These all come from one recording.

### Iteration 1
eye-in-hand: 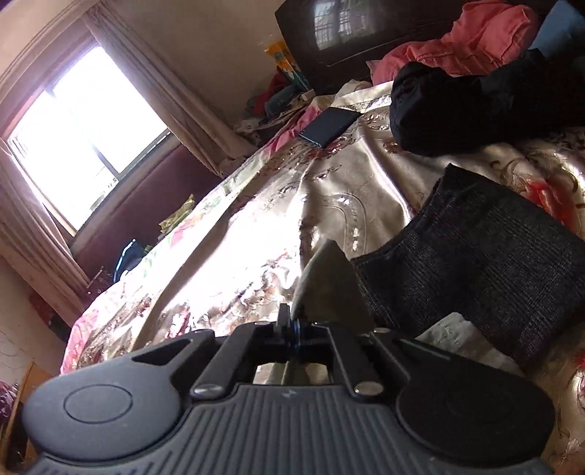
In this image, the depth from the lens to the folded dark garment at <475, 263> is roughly 210 millimetres.
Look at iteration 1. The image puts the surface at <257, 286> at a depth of 424 millimetres.

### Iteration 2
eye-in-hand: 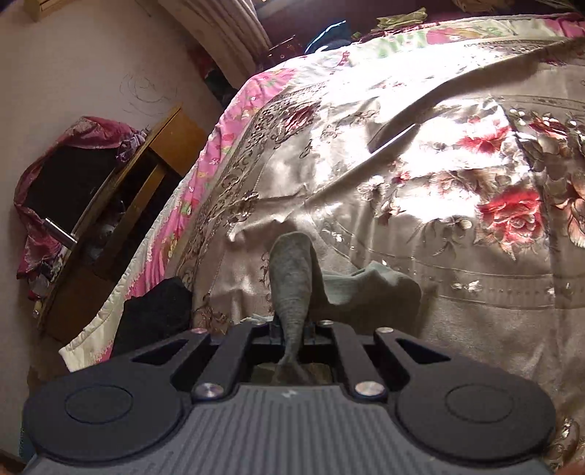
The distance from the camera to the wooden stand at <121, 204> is 1155 millimetres.
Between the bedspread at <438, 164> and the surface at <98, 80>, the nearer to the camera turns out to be the bedspread at <438, 164>.
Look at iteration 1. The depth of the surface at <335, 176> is 521 millimetres.
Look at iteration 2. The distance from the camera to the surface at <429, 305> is 251 millimetres.
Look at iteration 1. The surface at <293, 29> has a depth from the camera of 1066 millimetres.
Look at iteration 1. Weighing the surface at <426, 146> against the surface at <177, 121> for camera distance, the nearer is the surface at <426, 146>.
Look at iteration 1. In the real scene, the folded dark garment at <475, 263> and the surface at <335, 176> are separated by 356 millimetres, point to point.
